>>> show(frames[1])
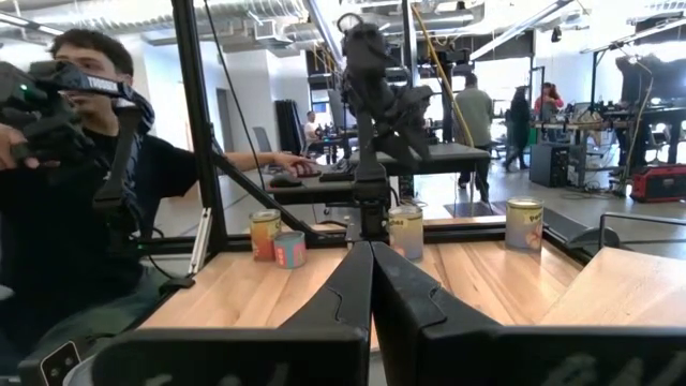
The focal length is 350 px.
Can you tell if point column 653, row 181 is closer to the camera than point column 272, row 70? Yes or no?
yes
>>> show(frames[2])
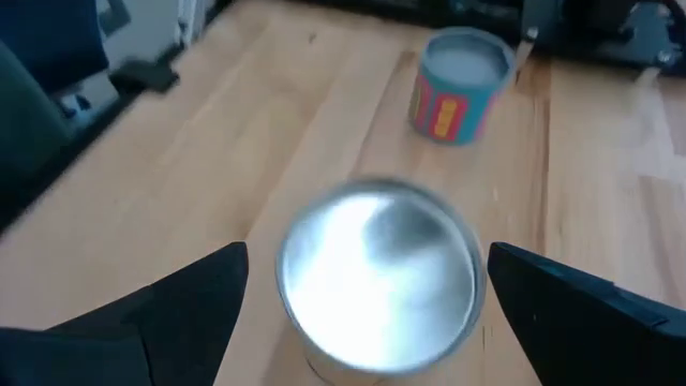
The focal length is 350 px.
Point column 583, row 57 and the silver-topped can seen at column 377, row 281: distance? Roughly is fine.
~0.3 m
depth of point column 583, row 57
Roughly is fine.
~0.3 m
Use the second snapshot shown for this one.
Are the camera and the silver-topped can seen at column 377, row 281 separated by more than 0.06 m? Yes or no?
yes
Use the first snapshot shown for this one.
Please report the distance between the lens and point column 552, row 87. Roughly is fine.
~4.9 m
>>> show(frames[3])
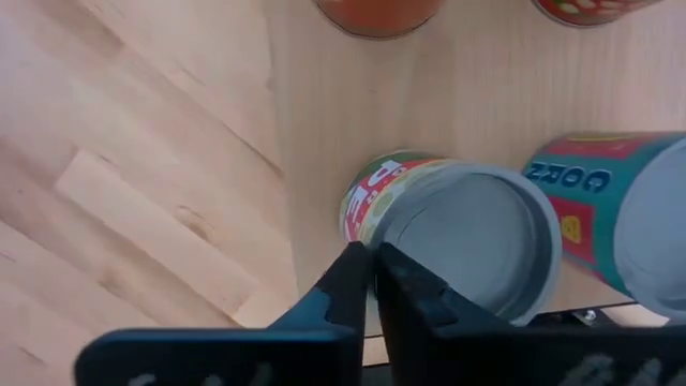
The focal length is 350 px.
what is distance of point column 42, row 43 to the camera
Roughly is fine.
~0.3 m
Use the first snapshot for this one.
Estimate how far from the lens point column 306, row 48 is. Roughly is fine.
~5.1 m
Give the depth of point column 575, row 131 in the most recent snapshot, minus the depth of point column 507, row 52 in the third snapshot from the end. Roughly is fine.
-5.0 m
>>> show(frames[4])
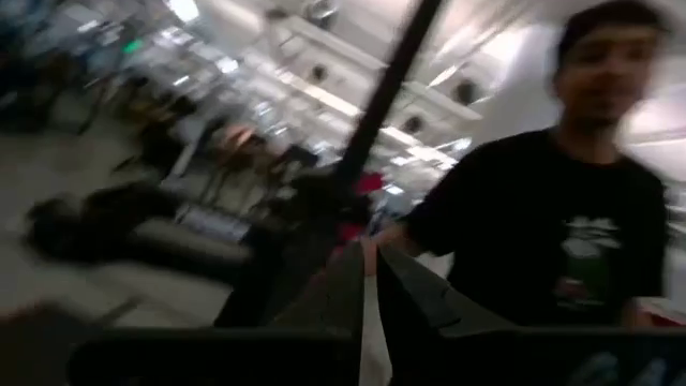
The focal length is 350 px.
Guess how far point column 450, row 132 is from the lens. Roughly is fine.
~4.2 m
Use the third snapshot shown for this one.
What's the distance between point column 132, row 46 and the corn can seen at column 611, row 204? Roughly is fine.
~0.3 m
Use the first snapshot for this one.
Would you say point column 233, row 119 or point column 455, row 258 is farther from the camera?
point column 233, row 119
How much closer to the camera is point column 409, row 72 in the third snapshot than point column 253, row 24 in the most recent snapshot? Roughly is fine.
4.2 m
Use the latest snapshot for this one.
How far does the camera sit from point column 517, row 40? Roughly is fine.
~3.1 m
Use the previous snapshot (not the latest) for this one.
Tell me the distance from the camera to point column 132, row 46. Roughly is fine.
~0.3 m
